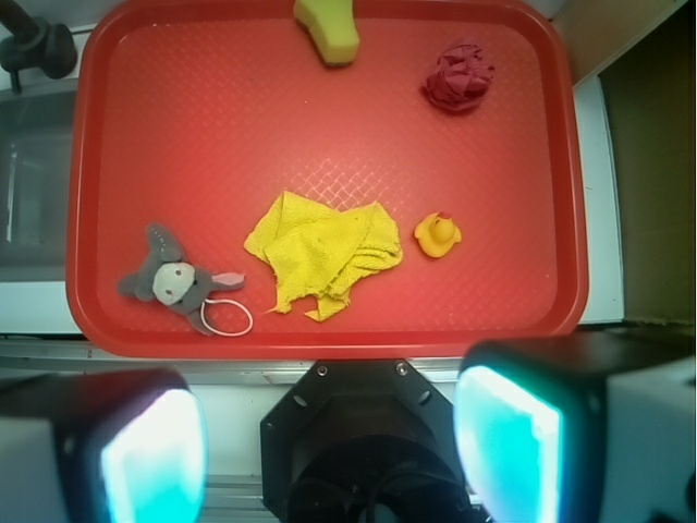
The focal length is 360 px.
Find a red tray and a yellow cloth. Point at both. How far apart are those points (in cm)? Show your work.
Red tray: at (98, 132), depth: about 28.4 cm
Yellow cloth: at (323, 251), depth: about 26.4 cm
Difference across the image: about 21.2 cm
Depth difference = 28.4 - 26.4 = 2.0 cm
Distance = sqrt(difference across the image^2 + depth difference^2) = sqrt(21.2^2 + 2.0^2) = 21.3 cm
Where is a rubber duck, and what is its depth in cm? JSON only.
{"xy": [437, 233], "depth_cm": 26.5}
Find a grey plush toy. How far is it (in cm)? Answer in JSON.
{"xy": [169, 280], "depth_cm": 23.9}
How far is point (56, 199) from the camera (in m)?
0.286
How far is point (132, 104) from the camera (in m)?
0.290
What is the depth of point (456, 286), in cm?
28.8
